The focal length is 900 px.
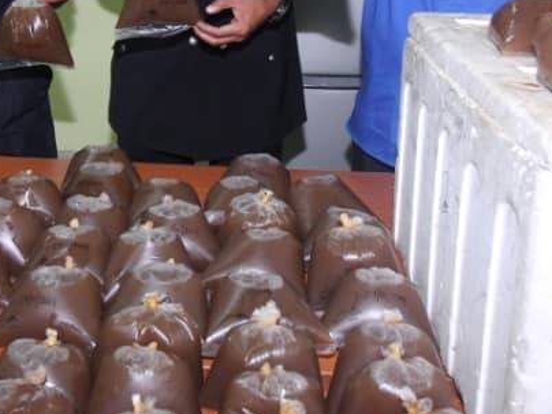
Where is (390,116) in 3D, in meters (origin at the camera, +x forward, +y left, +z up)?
(1.92, -0.24, 0.19)

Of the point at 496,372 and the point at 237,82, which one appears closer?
the point at 496,372

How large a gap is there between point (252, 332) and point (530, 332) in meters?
0.34

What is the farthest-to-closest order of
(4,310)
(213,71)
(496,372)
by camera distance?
(213,71) → (4,310) → (496,372)

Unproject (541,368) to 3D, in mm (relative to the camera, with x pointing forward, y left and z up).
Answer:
(907, -249, -150)

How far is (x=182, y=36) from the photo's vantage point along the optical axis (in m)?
2.18

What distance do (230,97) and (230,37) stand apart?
0.25 metres

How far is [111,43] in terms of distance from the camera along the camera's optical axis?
153 inches

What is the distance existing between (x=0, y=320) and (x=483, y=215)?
637 millimetres

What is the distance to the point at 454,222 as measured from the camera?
1121 mm

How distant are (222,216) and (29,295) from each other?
41 centimetres

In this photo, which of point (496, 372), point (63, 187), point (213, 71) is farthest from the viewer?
point (213, 71)

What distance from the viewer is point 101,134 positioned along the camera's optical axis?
4026 mm

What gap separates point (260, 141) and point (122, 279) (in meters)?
1.11

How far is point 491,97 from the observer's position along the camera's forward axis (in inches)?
38.5

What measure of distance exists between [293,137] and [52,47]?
159 cm

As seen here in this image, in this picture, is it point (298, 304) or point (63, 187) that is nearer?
point (298, 304)

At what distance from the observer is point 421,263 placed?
4.25ft

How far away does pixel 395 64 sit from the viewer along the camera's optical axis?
1889 millimetres

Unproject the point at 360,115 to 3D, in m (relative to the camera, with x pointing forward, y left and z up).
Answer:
(1.97, -0.18, 0.20)

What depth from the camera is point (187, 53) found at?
7.17 feet

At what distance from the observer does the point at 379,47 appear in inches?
75.3

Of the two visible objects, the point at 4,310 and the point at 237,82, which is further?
the point at 237,82
